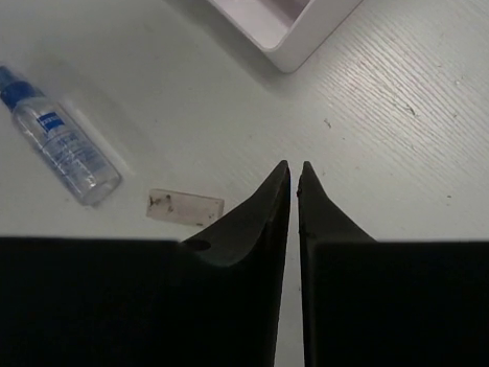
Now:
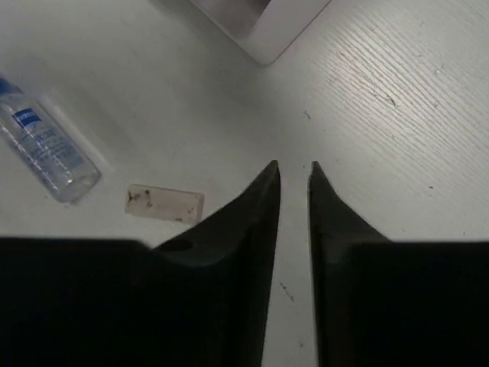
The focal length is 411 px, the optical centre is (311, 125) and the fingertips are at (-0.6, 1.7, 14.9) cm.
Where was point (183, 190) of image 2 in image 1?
[203, 195]
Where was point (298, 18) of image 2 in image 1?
[323, 28]
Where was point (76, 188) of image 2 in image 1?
[99, 192]
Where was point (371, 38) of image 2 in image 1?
[392, 48]
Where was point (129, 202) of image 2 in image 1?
[150, 206]
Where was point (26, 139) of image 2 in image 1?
[50, 143]
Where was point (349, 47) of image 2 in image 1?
[370, 56]
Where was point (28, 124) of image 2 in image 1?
[52, 128]
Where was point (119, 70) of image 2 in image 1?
[142, 76]
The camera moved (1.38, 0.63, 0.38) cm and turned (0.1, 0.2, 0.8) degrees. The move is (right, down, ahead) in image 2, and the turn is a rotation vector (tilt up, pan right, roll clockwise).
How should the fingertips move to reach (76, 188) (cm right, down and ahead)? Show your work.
In image 1: (99, 192)
Lens distortion: small
Corrected for the turn = (99, 192) rotated by (-0.1, -0.2, -0.8) degrees = (98, 196)
Disparity in x = 98 − 76 = 22 px
Pixels from centre = 98 − 311 = -213 px
Depth = (focal length × move right − pixels from centre × move ahead) / disparity = (411 × 1.38 − (-213) × 0.38) / 22 = (567.18 − (-80.94)) / 22 = 648.12 / 22 = 29.5 cm
Right of the camera ≈ -17.1 cm
Down from the camera ≈ 4.6 cm
Offset = (right, down, depth) − fingertips = (-17.1, 4.6, 29.5) − (-0.6, 1.7, 14.9) = (-16.5, 2.9, 14.6) cm
If I closed now, would that point be between the fingertips? no
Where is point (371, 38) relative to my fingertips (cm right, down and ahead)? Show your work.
In image 1: (392, 48)
Lens distortion: small
Corrected for the turn = (392, 48) rotated by (-0.1, -0.2, -0.8) degrees = (389, 48)
Disparity in x = 389 − 371 = 18 px
Pixels from centre = 389 − 311 = 78 px
Depth = (focal length × move right − pixels from centre × move ahead) / disparity = (411 × 1.38 − 78 × 0.38) / 18 = (567.18 − 29.64) / 18 = 537.54 / 18 = 29.9 cm
Right of the camera = (x − centre x) × depth / focal length = (371 − 311) × 29.9 / 411 = 4.4 cm
Down from the camera = (y − centre y) × depth / focal length = (38 − 125) × 29.9 / 411 = -6.3 cm
Offset = (right, down, depth) − fingertips = (4.4, -6.3, 29.9) − (-0.6, 1.7, 14.9) = (5.0, -8.0, 15.0) cm
If I closed now, would that point be between the fingertips? no
